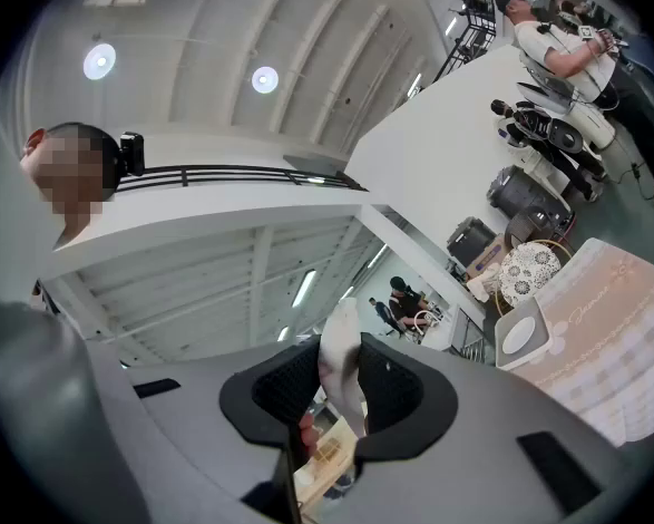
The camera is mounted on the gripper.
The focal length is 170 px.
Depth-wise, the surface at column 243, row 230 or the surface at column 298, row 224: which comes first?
The surface at column 243, row 230
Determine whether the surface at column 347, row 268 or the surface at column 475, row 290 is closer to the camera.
The surface at column 475, row 290
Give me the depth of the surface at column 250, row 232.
~176 cm
